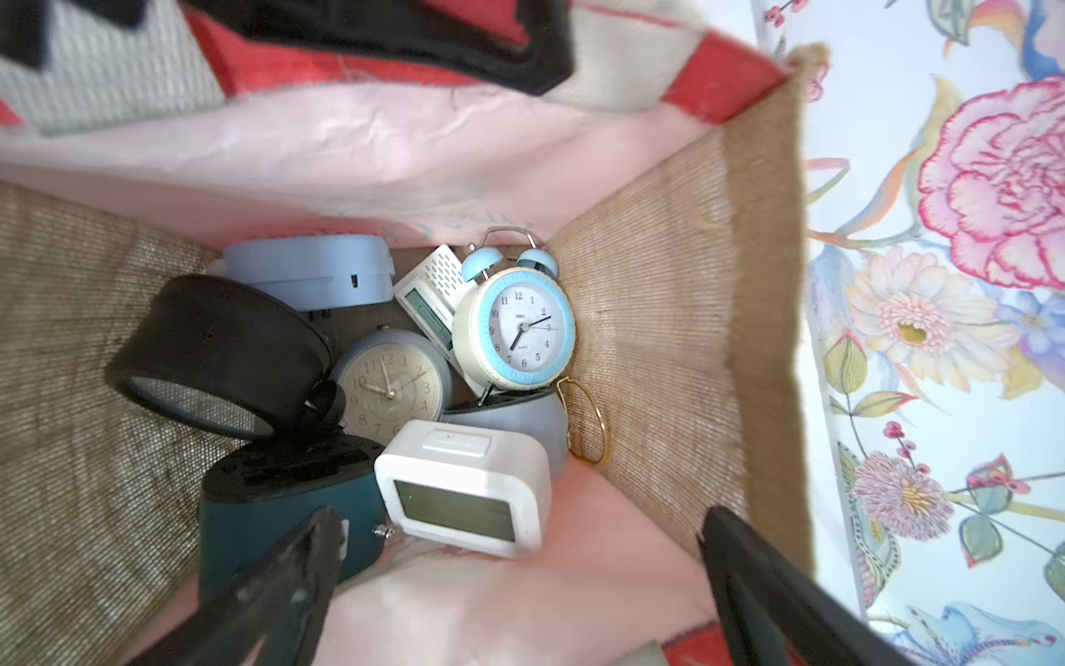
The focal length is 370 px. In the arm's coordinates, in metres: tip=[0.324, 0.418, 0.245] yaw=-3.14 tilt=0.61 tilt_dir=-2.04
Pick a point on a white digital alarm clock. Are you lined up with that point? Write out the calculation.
White digital alarm clock: at (466, 489)
Where the gripper would land if it went straight down: (469, 449)
Offset right in the picture ≈ -0.002 m
Offset up in the picture ≈ -0.015 m
Picture right, in the arm's axes = (cos(yaw), sin(yaw)) = (cos(-3.14), sin(-3.14)) = (-1.000, -0.002)
Picture up, in the arm's axes = (-sin(yaw), cos(yaw)) = (0.002, -1.000)
Move = offset right × picture right + offset up × picture up = -0.002 × (-1.000, -0.002) + (-0.015) × (0.002, -1.000) = (0.002, 0.015) m
Goal = tip + move = (0.324, 0.418) + (0.002, 0.015) = (0.326, 0.433) m
Distance to move = √(0.002² + 0.015²) = 0.015 m
Lined up (within 0.02 m)? 0.015 < 0.02, so yes
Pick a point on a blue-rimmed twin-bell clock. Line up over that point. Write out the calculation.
Blue-rimmed twin-bell clock: at (515, 328)
Where the gripper would land if it went straight down: (469, 449)
Offset right in the picture ≈ 0.045 m
Offset up in the picture ≈ 0.057 m
Picture right, in the arm's axes = (cos(yaw), sin(yaw)) = (cos(-3.14), sin(-3.14)) = (-1.000, -0.002)
Picture up, in the arm's axes = (-sin(yaw), cos(yaw)) = (0.002, -1.000)
Move = offset right × picture right + offset up × picture up = 0.045 × (-1.000, -0.002) + 0.057 × (0.002, -1.000) = (-0.045, -0.057) m
Goal = tip + move = (0.324, 0.418) + (-0.045, -0.057) = (0.279, 0.361) m
Distance to move = √((-0.045)² + (-0.057)²) = 0.073 m
Lined up before the move (within 0.02 m)? 0.073 ≥ 0.02, so no
